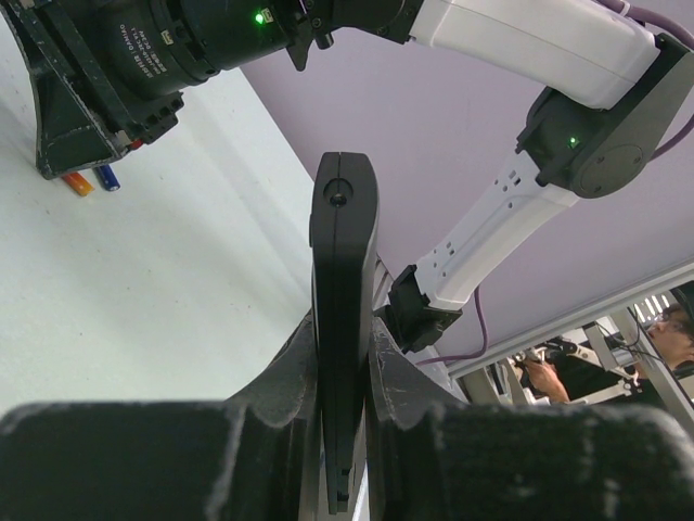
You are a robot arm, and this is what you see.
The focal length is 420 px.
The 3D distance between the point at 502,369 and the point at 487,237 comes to 88 cm.
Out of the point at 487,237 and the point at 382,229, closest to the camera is the point at 487,237.
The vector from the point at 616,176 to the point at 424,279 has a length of 22 cm.
